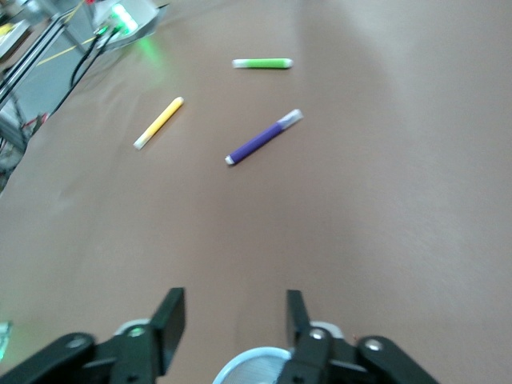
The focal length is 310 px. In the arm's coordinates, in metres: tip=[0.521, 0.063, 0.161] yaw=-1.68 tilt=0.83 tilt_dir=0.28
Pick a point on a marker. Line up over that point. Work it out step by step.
Marker: at (294, 116)
Where the gripper would land: (313, 353)
Offset right in the picture ≈ 0.010 m (as if seen from straight overhead; perspective puts the point's pixel left of the landing spot)
Offset up in the picture ≈ 0.323 m
Picture right, in the arm's axes = (cos(yaw), sin(yaw)) = (cos(-1.68), sin(-1.68)) = (-0.109, -0.994)
Picture up, in the arm's axes = (-sin(yaw), cos(yaw)) = (0.994, -0.109)
Move = offset right × picture right + offset up × picture up = 0.010 × (-0.109, -0.994) + 0.323 × (0.994, -0.109) = (0.320, -0.045) m
Target = tip + move = (0.521, 0.063) + (0.320, -0.045) = (0.841, 0.018) m
Distance to move = √(0.320² + (-0.045)²) = 0.323 m
Lined up before moving (within 0.02 m)? 0.323 ≥ 0.02, so no
